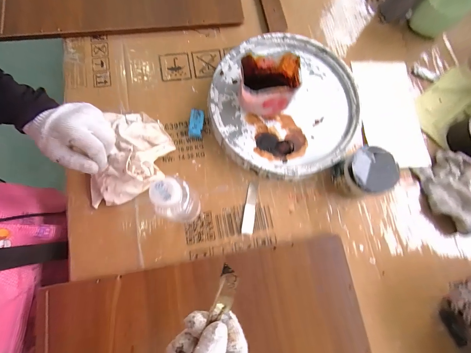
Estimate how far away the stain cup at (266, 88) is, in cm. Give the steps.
Edge pixels: (270, 56), (270, 117)
Physical size ≈ 11.0 cm
Size in the image = 117 - 56 = 61 px
Focal length ≈ 240 px
Depth = focal length × physical size / size in the image = 240 × 11.0 / 61 = 43.3 cm
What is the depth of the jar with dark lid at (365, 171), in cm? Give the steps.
Edge pixels: (332, 171), (400, 171)
Physical size ≈ 12.0 cm
Size in the image = 400 - 332 = 68 px
Depth = focal length × physical size / size in the image = 240 × 12.0 / 68 = 42.4 cm
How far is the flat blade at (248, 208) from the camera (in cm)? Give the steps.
Edge pixels: (253, 182), (246, 235)
Physical size ≈ 9.8 cm
Size in the image = √((253 - 246)² + (235 - 182)²) = 53 px
Depth = focal length × physical size / size in the image = 240 × 9.8 / 53 = 44.4 cm
